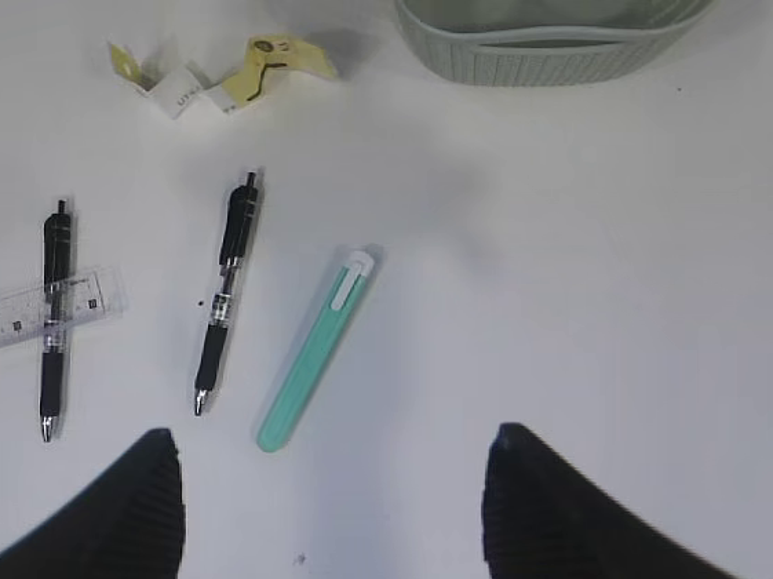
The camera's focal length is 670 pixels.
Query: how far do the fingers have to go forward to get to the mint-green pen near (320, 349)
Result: 0.240 m
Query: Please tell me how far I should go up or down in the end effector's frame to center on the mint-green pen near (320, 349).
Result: down by 0.109 m
